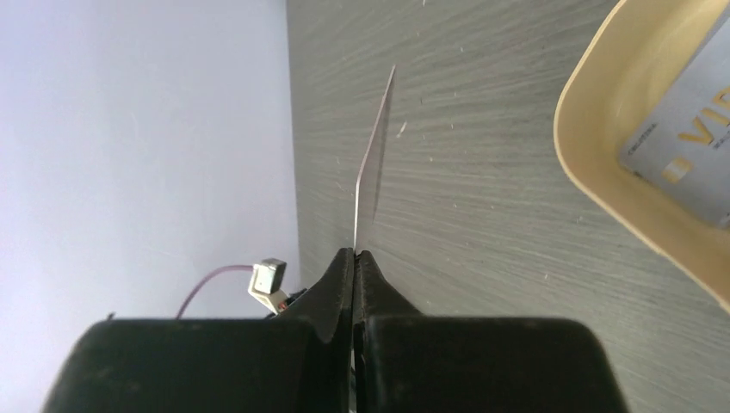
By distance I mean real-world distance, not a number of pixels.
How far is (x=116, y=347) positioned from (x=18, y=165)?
2.805 feet

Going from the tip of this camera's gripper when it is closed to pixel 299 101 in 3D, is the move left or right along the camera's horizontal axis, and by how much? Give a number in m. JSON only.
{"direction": "left", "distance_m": 0.115}

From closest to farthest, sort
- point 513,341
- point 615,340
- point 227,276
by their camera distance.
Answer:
point 513,341
point 615,340
point 227,276

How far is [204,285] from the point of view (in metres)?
0.814

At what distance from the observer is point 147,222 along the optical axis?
749 millimetres

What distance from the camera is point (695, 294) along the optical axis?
0.585ft

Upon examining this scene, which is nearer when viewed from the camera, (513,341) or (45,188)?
(513,341)

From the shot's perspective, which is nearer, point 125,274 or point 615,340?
point 615,340

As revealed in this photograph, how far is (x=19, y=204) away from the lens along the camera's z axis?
0.658m

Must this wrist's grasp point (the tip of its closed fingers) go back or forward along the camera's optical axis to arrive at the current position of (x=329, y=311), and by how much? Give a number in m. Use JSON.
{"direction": "back", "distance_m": 0.068}

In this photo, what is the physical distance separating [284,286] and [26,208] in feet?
1.659

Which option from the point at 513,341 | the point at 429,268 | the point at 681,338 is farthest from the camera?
the point at 429,268

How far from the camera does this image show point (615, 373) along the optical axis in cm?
21.6

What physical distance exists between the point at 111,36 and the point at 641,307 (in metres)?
0.861

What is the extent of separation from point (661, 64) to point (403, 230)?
274 mm

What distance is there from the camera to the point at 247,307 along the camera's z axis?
862 mm

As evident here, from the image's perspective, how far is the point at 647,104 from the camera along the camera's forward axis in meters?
0.184

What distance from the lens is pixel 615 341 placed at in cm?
21.5

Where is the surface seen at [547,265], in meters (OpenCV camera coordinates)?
(0.127, 0.037, 0.252)

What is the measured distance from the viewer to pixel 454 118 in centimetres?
32.2

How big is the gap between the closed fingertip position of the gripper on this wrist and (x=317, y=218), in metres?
0.541

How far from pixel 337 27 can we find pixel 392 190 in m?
0.261

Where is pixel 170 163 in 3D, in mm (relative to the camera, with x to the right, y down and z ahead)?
(-386, -98, 750)

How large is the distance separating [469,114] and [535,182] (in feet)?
0.275

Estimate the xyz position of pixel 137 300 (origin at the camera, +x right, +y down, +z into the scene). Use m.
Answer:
(-0.460, 0.185, 0.761)

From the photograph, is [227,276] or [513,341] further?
[227,276]

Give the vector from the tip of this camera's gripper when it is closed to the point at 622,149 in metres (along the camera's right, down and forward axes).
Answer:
(0.141, -0.051, 0.044)
